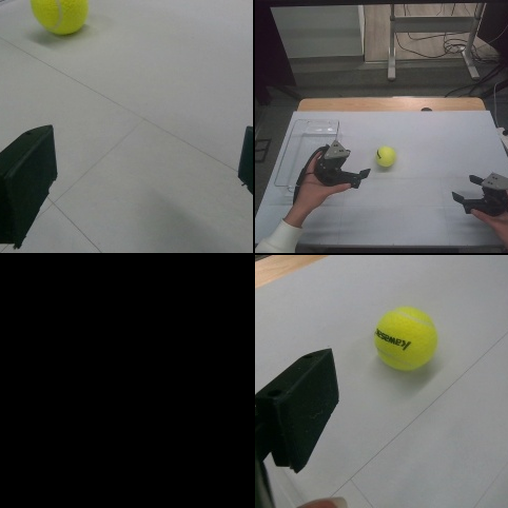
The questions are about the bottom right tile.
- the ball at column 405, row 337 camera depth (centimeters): 21.4
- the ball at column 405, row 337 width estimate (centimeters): 6.3
